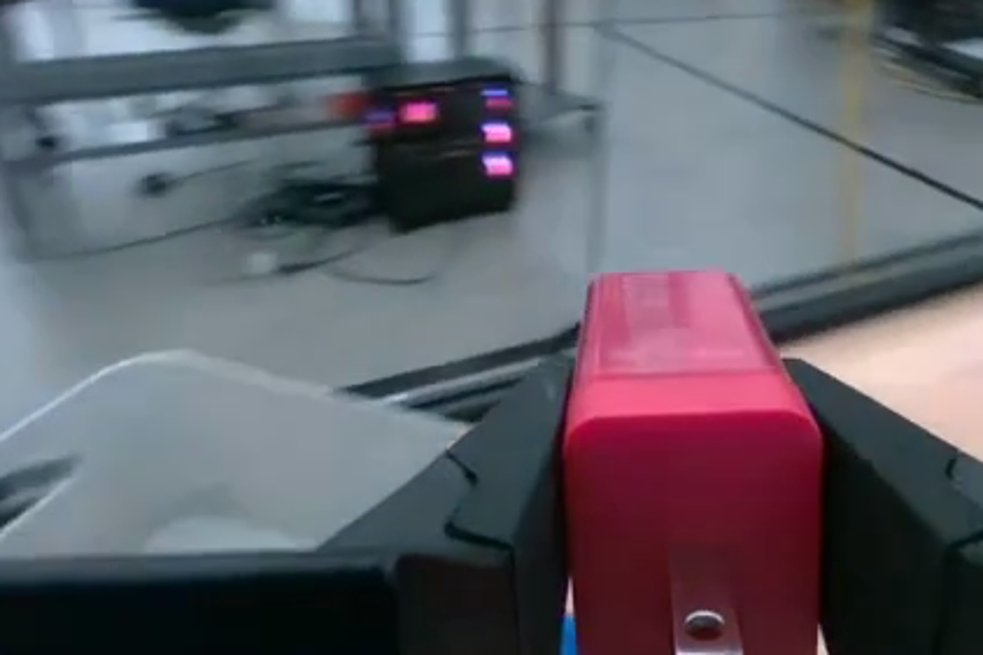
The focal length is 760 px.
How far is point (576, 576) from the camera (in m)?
0.082
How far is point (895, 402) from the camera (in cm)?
41.9
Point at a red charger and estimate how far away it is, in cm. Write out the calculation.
Pixel: (690, 432)
Edges: (564, 468), (821, 468)
Apparent span = 821 - 564 = 257 px
Real span: about 2.7 cm
Distance from the camera = focal length * real span / apparent span = 760 * 2.7 / 257 = 8.0 cm
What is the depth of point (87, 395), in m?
0.281
